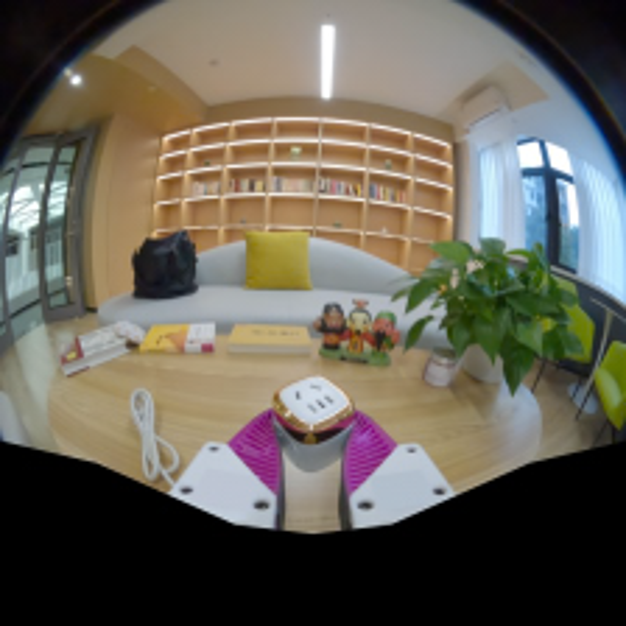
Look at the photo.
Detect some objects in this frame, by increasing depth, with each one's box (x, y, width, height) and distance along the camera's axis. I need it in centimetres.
white cable: [131, 388, 48, 98]; 29.6 cm
white jar: [425, 347, 33, 39]; 45.1 cm
colorful figurine: [369, 310, 31, 56]; 54.3 cm
yellow book: [140, 321, 75, 31]; 55.5 cm
colorful figurine: [313, 302, 34, 56]; 56.7 cm
colorful figurine: [344, 299, 30, 62]; 57.9 cm
yellow book: [229, 324, 81, 31]; 59.6 cm
black backpack: [131, 229, 67, 70]; 101.7 cm
yellow pillow: [246, 232, 67, 59]; 140.1 cm
gray sofa: [98, 238, 349, 111]; 153.0 cm
wooden bookshelf: [151, 117, 302, 157]; 267.8 cm

